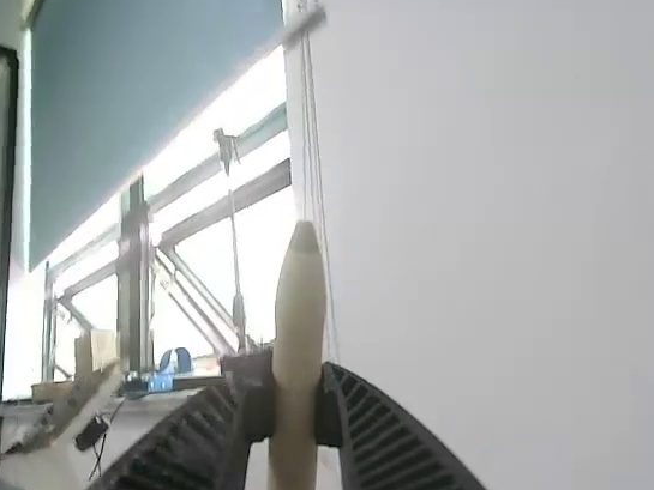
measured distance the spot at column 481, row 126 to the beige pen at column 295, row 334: 57 cm
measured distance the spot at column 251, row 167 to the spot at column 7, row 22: 145 cm
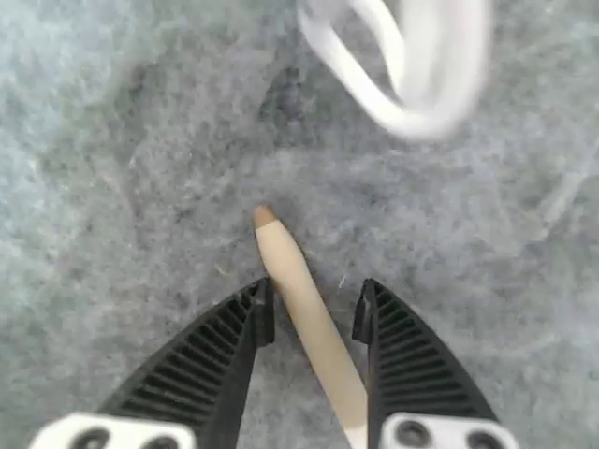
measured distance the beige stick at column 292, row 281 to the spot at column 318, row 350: 2 cm
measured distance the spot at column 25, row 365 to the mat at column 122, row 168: 7 cm
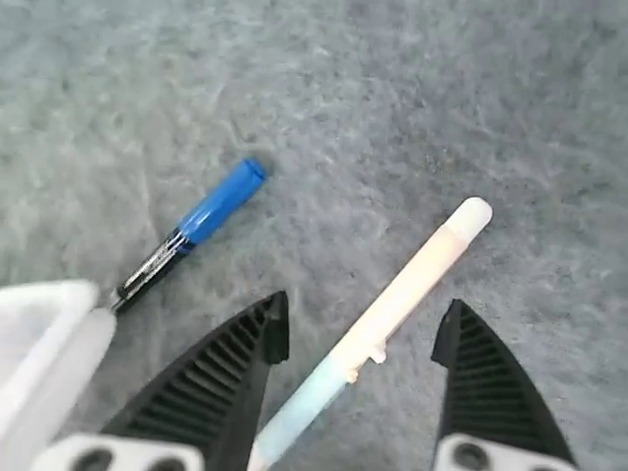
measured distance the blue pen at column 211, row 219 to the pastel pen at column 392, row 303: 8 cm
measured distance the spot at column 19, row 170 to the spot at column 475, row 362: 22 cm
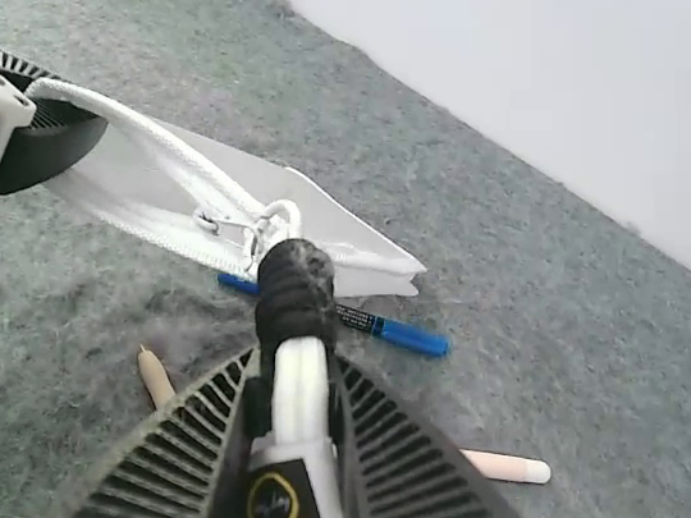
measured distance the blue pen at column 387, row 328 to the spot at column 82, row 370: 16 cm
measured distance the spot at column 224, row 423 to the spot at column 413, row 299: 26 cm
